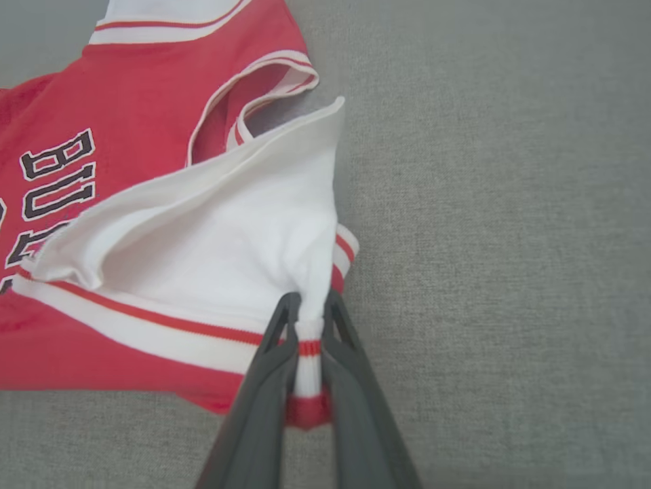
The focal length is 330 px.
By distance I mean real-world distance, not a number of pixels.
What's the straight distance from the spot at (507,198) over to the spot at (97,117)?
9.2 inches
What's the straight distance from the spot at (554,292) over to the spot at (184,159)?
6.9 inches
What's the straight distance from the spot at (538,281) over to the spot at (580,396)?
1.6 inches
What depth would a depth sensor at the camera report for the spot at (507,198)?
5.6 inches
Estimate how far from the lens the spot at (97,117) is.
8.2 inches
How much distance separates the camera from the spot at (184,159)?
6.8 inches
